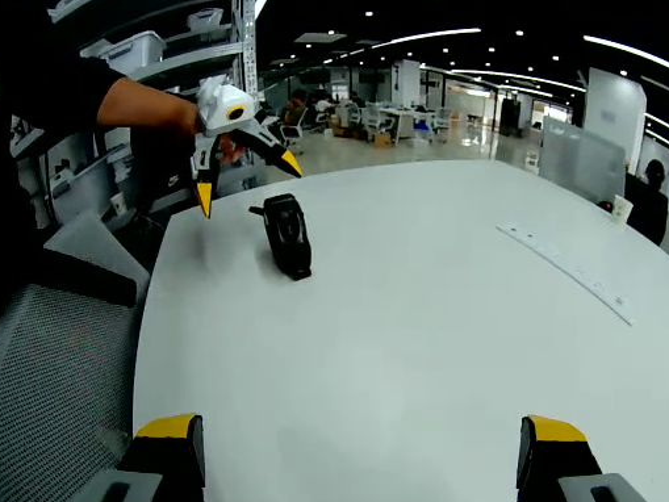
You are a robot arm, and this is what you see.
Who's closer to the camera, pixel (x=367, y=153) or pixel (x=505, y=481)? pixel (x=505, y=481)
Pixel (x=310, y=368) or pixel (x=498, y=275): which one is nearer the camera? pixel (x=310, y=368)
What's the as-the-crow-flies distance from pixel (x=310, y=368) to pixel (x=392, y=455)? 10.3 cm
Camera-to-pixel (x=299, y=272) range? 33.7 cm
